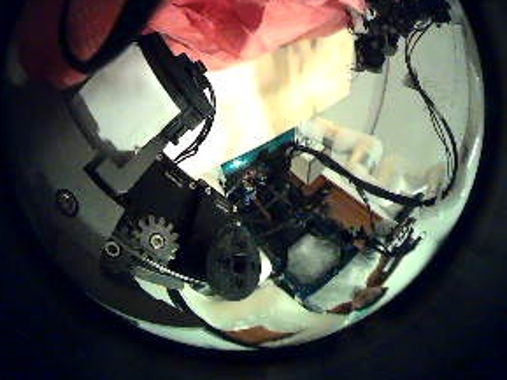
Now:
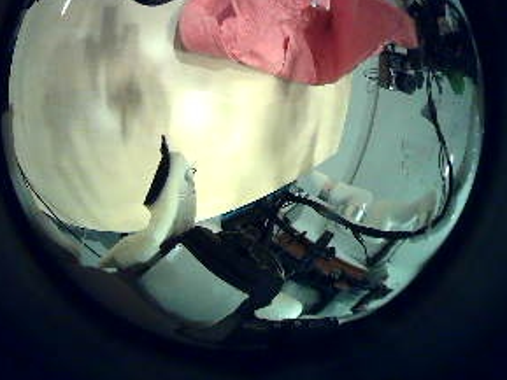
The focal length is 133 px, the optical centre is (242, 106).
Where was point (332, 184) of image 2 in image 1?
[336, 129]
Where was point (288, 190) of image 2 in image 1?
[293, 139]
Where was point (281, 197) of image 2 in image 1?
[288, 146]
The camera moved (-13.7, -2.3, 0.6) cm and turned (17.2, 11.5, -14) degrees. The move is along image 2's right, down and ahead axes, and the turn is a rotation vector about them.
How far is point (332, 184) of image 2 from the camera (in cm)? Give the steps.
In image 1: (336, 129)
Lens distortion: too large to triangulate
Depth ≈ 38.7 cm
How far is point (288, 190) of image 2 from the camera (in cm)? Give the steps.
In image 1: (293, 139)
Lens distortion: too large to triangulate
Depth ≈ 48.8 cm
